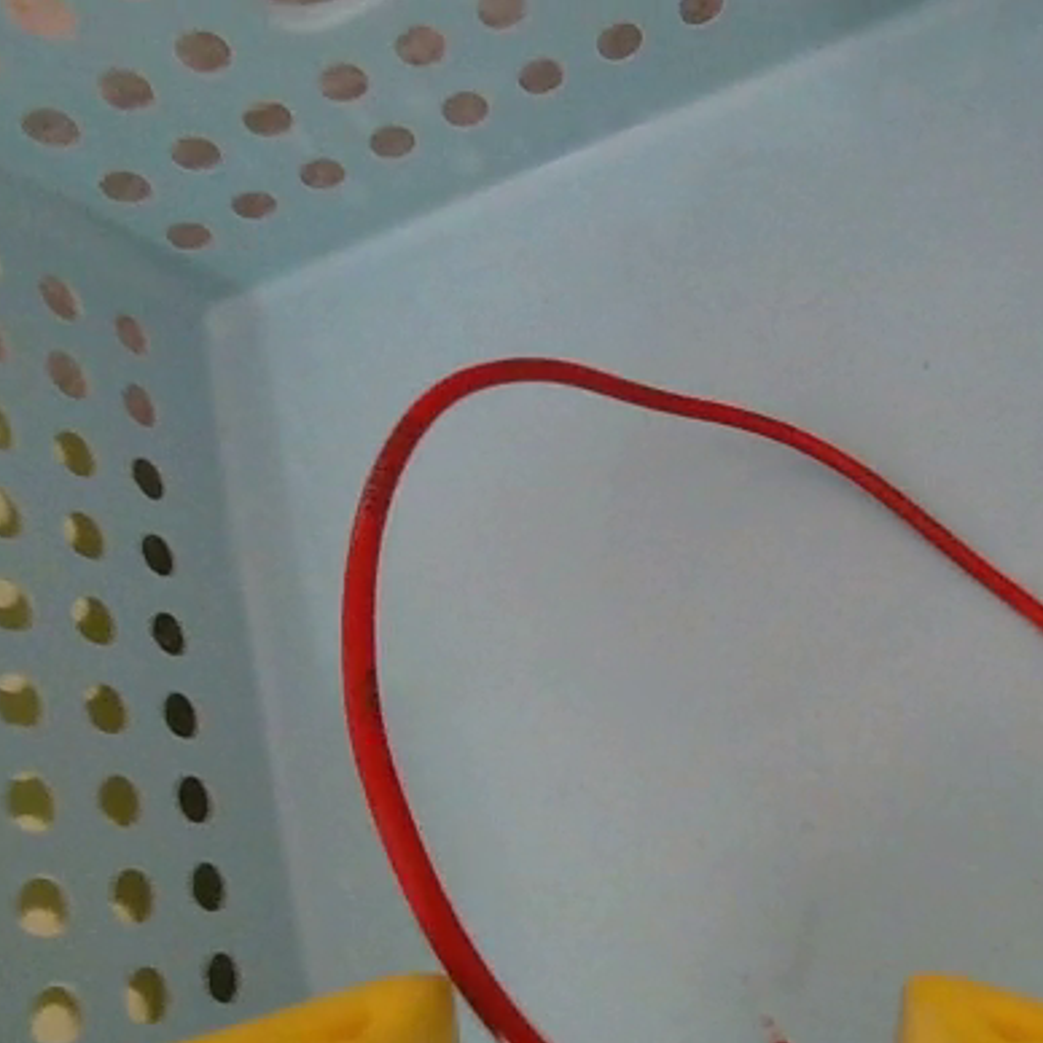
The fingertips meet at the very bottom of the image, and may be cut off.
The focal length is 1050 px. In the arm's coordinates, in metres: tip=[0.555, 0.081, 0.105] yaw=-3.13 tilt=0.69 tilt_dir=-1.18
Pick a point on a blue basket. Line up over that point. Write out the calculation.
Blue basket: pixel (22, 614)
Where the gripper would land: (823, 936)
Gap right in the image: about -0.111 m
Gap up in the image: about 0.048 m
Image right, in the arm's axes = (cos(yaw), sin(yaw)) = (cos(-3.13), sin(-3.13)) = (-1.000, -0.012)
Image up, in the arm's axes = (-sin(yaw), cos(yaw)) = (0.012, -1.000)
Move = gap right * image right + gap up * image up = -0.111 * (-1.000, -0.012) + 0.048 * (0.012, -1.000) = (0.112, -0.047) m
Target = tip + move = (0.555, 0.081) + (0.112, -0.047) = (0.667, 0.034) m
Length of the move = sqrt(0.112^2 + (-0.047)^2) = 0.121 m
Lined up to begin with (within 0.02 m)? 0.121 >= 0.02, so no
